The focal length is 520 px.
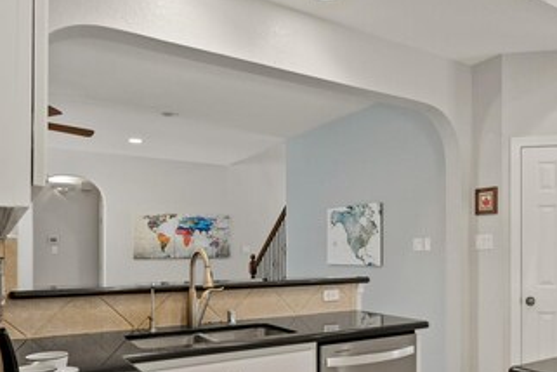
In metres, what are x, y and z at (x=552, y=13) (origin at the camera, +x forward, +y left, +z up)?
(2.99, -1.60, 0.99)

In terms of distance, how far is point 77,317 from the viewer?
2374 millimetres

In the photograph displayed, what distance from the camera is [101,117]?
592cm

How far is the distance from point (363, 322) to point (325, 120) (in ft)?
11.0

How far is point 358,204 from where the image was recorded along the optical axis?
5.19 metres

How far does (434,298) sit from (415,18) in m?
2.25

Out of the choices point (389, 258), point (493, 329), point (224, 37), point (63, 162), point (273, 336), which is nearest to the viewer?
point (273, 336)

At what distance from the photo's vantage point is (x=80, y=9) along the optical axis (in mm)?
2631

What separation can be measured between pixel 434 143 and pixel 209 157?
4.40 meters

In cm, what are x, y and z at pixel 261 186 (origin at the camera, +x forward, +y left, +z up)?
(841, 23, -4)

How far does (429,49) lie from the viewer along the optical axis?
3.72 m

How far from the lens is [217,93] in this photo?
4937 mm

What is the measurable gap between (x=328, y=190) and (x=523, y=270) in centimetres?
257

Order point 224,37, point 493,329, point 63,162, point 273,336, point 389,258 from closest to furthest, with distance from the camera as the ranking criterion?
1. point 273,336
2. point 224,37
3. point 493,329
4. point 389,258
5. point 63,162

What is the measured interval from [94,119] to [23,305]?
13.1ft

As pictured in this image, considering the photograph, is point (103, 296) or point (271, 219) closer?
point (103, 296)

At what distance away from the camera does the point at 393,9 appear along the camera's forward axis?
312 centimetres

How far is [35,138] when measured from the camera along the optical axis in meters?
0.99

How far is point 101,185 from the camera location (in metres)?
7.60

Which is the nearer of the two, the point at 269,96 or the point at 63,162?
the point at 269,96

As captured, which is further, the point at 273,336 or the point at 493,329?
the point at 493,329

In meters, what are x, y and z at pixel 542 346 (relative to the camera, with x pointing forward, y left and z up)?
(3.38, -1.87, -1.13)

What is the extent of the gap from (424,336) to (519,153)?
1.75 metres
